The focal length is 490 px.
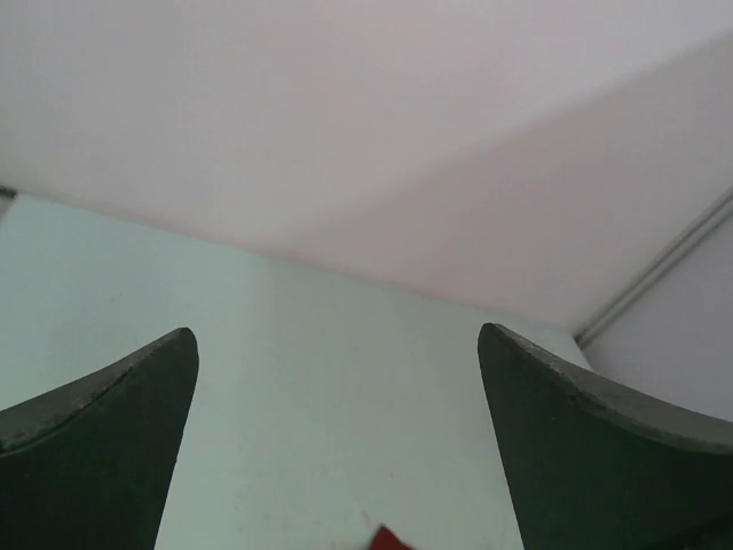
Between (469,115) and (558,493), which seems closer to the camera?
(558,493)

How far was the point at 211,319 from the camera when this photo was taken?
0.688 m

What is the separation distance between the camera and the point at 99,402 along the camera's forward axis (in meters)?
0.087

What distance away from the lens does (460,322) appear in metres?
0.959

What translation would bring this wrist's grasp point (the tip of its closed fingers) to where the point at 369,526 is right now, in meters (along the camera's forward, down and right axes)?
(0.425, 0.276, 0.012)

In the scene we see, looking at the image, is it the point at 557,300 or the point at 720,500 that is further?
the point at 557,300

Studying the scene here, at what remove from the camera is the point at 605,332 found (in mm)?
1116

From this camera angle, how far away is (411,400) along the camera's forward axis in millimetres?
750

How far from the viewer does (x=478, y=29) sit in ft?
2.136

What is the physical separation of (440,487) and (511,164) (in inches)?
19.73

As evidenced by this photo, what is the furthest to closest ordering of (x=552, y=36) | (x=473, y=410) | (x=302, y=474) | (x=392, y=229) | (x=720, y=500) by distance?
(x=392, y=229), (x=473, y=410), (x=552, y=36), (x=302, y=474), (x=720, y=500)

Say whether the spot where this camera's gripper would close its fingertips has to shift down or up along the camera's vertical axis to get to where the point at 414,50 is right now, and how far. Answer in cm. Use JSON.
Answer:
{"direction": "up", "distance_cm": 31.6}

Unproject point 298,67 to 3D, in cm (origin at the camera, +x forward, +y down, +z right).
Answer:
(64.6, -27.5, -9.1)

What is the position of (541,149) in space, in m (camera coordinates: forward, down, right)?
(0.792, -0.198, 0.275)

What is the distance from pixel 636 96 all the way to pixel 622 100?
0.021 metres

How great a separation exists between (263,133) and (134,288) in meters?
0.285

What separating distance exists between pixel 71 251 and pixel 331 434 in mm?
439

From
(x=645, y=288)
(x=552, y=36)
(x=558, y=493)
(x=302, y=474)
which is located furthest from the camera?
(x=645, y=288)

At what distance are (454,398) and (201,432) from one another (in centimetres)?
40.7

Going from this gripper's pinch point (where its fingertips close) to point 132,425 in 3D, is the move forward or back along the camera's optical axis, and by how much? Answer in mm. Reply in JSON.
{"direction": "back", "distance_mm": 48}

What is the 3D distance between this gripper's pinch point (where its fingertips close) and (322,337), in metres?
0.618

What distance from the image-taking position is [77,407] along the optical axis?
0.270 feet

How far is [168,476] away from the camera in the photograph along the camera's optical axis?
0.124m

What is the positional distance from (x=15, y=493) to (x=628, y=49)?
0.838 m

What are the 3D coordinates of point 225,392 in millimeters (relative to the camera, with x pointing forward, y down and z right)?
(613, 149, -180)

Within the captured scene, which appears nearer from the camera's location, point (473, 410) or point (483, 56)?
point (483, 56)

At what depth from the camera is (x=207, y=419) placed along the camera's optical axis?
1.887 ft
